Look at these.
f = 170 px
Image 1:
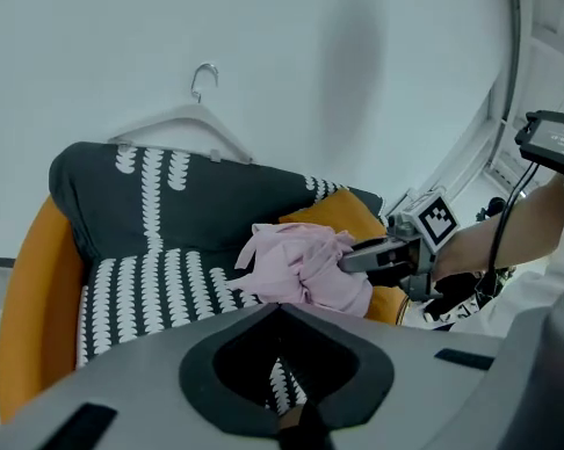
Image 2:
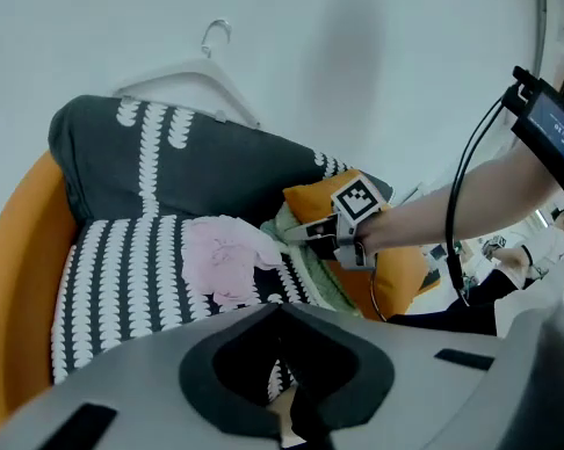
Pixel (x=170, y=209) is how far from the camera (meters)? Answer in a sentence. Pixel (x=170, y=209) lies at roughly 0.454 metres from the camera.
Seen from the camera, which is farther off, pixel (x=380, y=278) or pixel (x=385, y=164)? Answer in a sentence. For pixel (x=380, y=278) versus pixel (x=385, y=164), the deeper object is pixel (x=385, y=164).
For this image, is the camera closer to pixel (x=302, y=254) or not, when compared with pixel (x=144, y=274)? No
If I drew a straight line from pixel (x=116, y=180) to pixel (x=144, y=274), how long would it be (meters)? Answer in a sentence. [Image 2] The vector from pixel (x=116, y=180) to pixel (x=144, y=274) has a length of 0.241 metres.
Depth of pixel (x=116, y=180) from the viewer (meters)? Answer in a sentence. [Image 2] The camera sees pixel (x=116, y=180) at a depth of 0.321 metres.
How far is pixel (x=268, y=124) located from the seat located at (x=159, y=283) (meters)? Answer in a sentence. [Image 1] Measured in 3D, the distance from pixel (x=268, y=124) to the seat located at (x=159, y=283) is 0.533 metres.
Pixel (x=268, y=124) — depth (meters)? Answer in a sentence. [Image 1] The distance from the camera to pixel (x=268, y=124) comes out to 0.447 metres.
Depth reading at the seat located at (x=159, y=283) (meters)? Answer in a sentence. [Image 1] Measured from the camera, the seat located at (x=159, y=283) is 0.402 metres away.
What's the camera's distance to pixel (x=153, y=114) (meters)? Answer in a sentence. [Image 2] The estimated depth of pixel (x=153, y=114) from the camera is 0.300 metres.
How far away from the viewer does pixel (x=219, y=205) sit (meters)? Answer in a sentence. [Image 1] From the look of it, pixel (x=219, y=205) is 0.486 metres from the camera.
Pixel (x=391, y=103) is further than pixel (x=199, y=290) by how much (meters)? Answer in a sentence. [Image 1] The front-to-back separation from pixel (x=199, y=290) back to pixel (x=391, y=103) is 0.111 metres.
